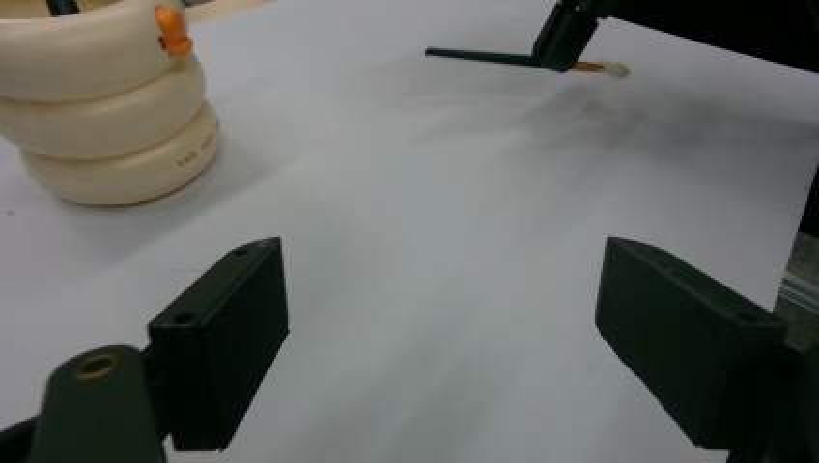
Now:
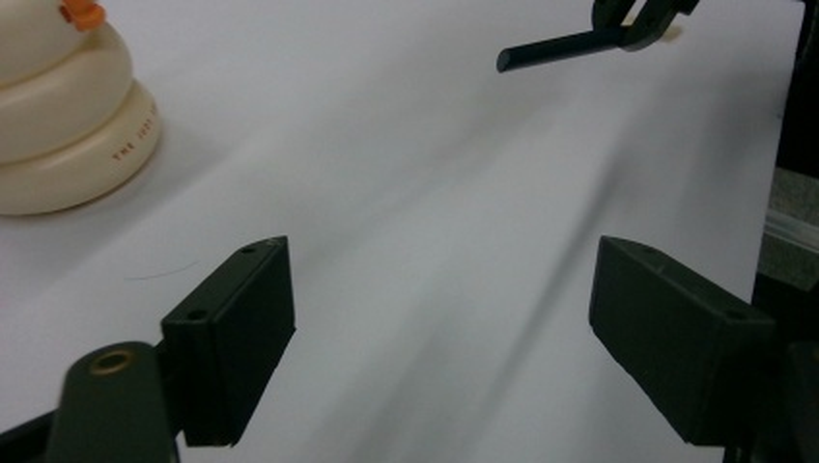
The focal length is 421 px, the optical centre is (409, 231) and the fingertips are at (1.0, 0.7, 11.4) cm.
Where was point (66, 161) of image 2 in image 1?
[139, 163]
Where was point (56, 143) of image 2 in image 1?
[134, 147]
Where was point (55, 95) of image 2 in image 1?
[140, 107]
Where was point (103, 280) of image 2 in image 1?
[153, 269]
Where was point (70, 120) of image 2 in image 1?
[149, 129]
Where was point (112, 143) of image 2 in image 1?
[179, 151]
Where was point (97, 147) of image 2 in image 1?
[166, 154]
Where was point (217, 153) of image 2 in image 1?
[266, 168]
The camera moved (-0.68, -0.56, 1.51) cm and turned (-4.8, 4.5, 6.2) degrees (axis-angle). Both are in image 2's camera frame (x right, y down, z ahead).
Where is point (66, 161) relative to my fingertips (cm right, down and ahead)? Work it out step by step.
Match in image 1: (139, 163)
Lens distortion: small
Corrected for the turn = (139, 163) rotated by (4.8, -4.5, -6.2) degrees = (77, 155)
Disparity in x = 77 − 66 = 11 px
Pixels from centre = 77 − 409 = -332 px
Depth = (focal length × move right − pixels from centre × move ahead) / disparity = (421 × (-0.68) − (-332) × 1.51) / 11 = (-286.28 − (-501.32)) / 11 = 215.04 / 11 = 19.5 cm
Right of the camera ≈ -16.1 cm
Down from the camera ≈ -3.3 cm
Offset = (right, down, depth) − fingertips = (-16.1, -3.3, 19.5) − (1.0, 0.7, 11.4) = (-17.1, -4.0, 8.1) cm
Between the fingers? no
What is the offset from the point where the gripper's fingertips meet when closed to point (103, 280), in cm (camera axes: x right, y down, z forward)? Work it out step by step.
Match in image 1: (153, 269)
Lens distortion: small
Corrected for the turn = (153, 269) rotated by (4.8, -4.5, -6.2) degrees = (111, 265)
Disparity in y = 265 − 280 = -15 px
Pixels from centre = 265 − 231 = 34 px
Depth = (focal length × move down − pixels from centre × move ahead) / disparity = (421 × (-0.56) − 34 × 1.51) / (-15) = (-235.76 − 51.34) / (-15) = -287.1 / (-15) = 19.1 cm
Right of the camera ≈ -14.1 cm
Down from the camera ≈ 2.2 cm
Offset = (right, down, depth) − fingertips = (-14.1, 2.2, 19.1) − (1.0, 0.7, 11.4) = (-15.1, 1.5, 7.7) cm
Between the fingers? no
